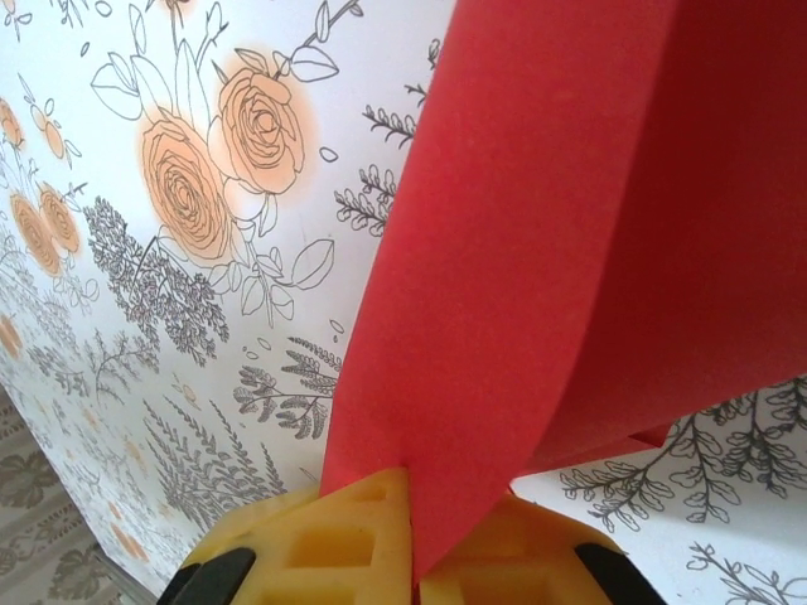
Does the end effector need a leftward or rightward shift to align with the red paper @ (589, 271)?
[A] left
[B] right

B

